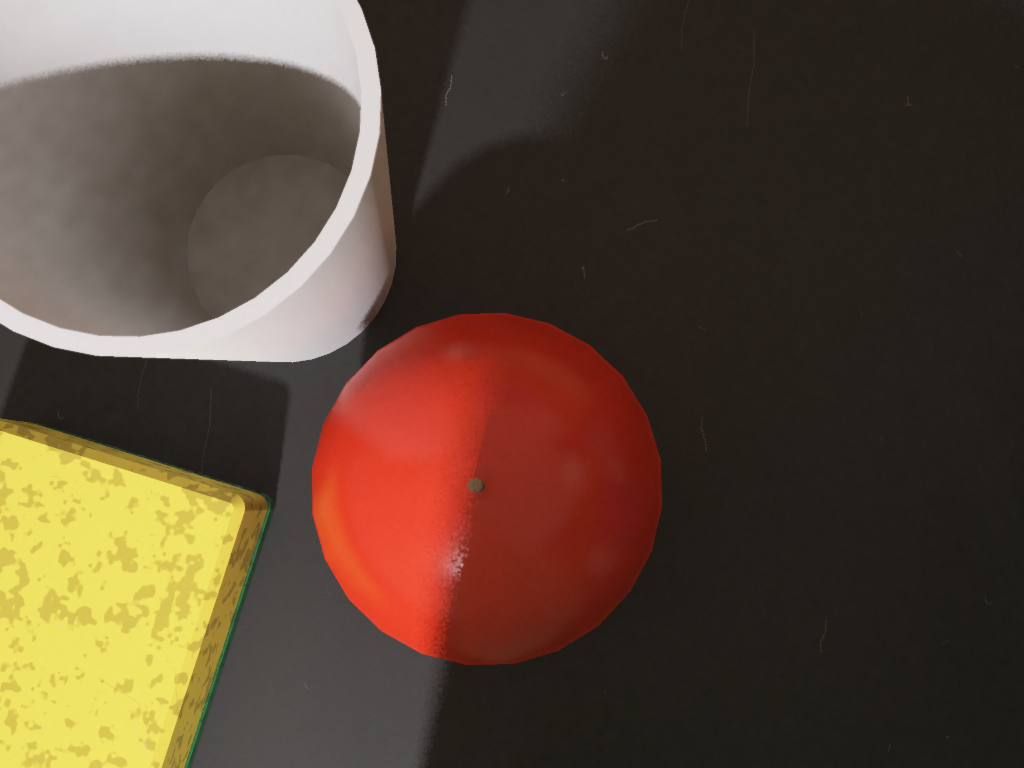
1. i need the depth for the cup near <192, 177>
Answer in metres.
Roughly 0.283 m.
2. In this picture, how far from the camera is the spot at pixel <19, 169>? Answer in metres.
Depth: 0.217 m.
3. Range to the spot at pixel <841, 611>? Answer in metres.
0.284 m from the camera.
4. Need depth of the spot at pixel <67, 234> from the camera. Answer in metres.
Depth: 0.232 m.
